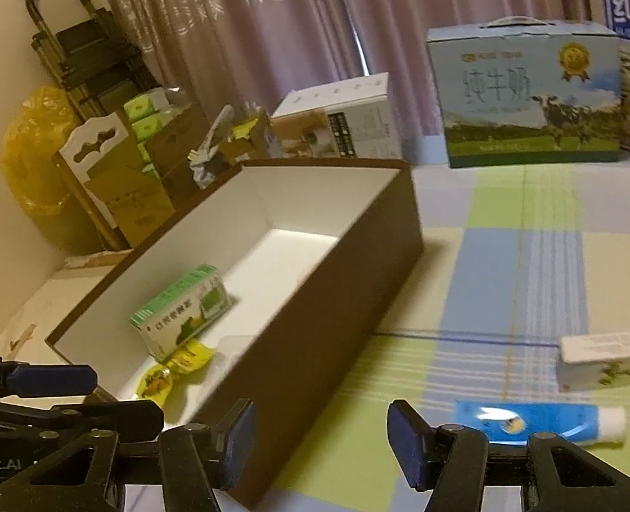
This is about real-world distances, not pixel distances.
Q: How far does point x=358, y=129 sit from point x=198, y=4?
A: 132.9 centimeters
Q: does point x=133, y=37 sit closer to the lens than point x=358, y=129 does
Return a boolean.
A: false
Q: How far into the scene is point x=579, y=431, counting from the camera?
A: 22.7 centimeters
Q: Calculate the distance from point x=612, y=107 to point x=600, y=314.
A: 32.3 centimeters
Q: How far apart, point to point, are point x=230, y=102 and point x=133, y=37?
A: 63.2 centimeters
